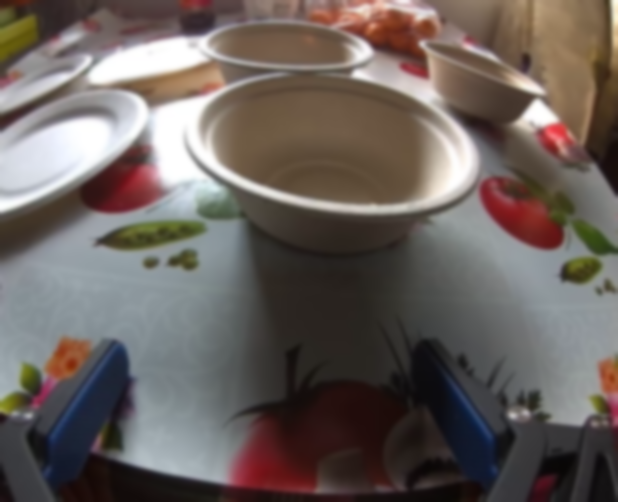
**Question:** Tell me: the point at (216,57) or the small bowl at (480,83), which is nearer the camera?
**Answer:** the point at (216,57)

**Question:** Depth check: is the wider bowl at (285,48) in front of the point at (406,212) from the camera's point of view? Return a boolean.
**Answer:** false

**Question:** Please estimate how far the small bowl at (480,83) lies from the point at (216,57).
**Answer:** 20 centimetres

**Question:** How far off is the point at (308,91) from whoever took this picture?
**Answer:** 18 centimetres

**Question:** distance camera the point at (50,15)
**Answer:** 48 centimetres

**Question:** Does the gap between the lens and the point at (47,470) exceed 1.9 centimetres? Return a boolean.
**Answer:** true

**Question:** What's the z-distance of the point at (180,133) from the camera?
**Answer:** 21 centimetres

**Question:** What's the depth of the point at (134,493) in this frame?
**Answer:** 8 centimetres

